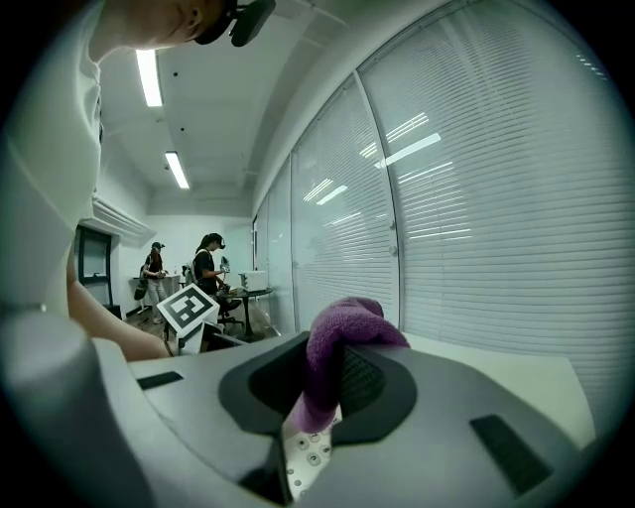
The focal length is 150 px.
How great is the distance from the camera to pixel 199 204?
3434 millimetres

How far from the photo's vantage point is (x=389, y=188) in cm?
56.3

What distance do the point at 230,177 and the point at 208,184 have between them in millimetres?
802

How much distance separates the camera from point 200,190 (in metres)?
3.439

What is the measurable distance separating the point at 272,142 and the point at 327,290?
9.593 feet

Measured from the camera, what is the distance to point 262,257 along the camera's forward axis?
2908mm

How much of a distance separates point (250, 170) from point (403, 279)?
416.5cm

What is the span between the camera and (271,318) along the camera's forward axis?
95.45 inches

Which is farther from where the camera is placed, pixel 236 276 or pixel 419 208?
pixel 236 276

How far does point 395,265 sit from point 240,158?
12.718ft

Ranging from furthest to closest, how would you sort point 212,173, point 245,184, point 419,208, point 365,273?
point 245,184
point 212,173
point 365,273
point 419,208

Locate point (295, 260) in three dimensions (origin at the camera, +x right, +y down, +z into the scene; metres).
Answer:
(-0.248, 0.016, 1.445)

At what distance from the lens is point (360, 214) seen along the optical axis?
0.722 meters

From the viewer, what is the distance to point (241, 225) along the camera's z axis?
4047mm

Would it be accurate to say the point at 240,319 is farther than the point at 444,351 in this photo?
Yes

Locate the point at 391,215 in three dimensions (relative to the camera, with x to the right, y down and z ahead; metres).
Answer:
(0.286, -0.175, 0.564)

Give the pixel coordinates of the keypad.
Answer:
(306,451)

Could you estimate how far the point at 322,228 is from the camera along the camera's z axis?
40.18 inches

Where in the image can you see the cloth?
(337, 342)
